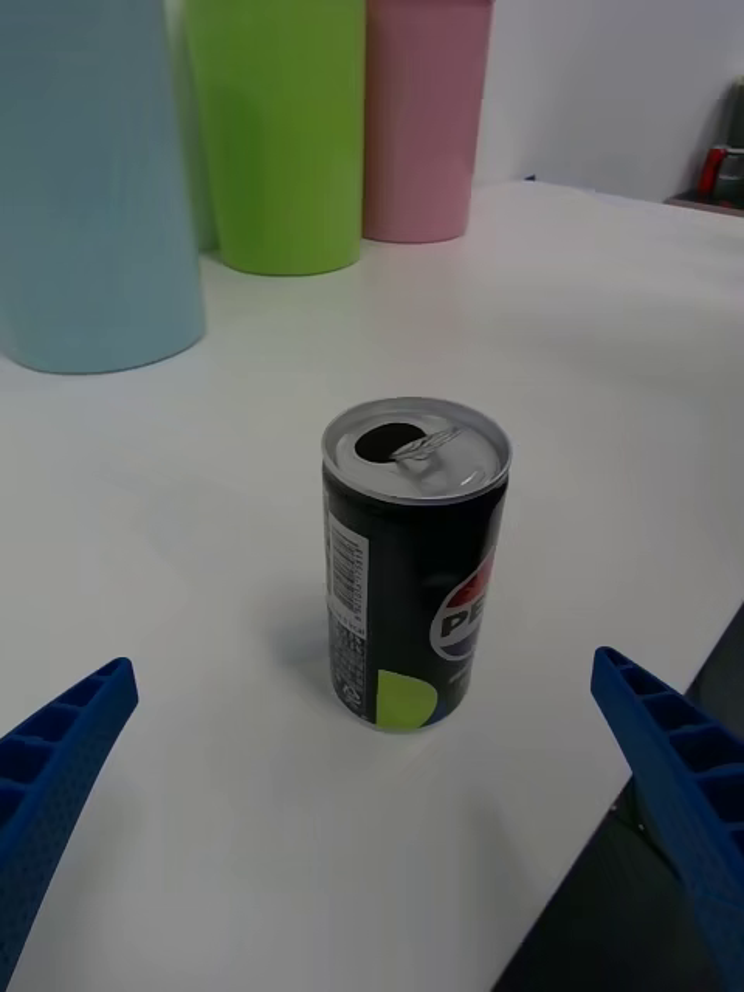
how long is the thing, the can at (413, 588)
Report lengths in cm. 11.4 cm
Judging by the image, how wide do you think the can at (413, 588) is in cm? 4.9 cm
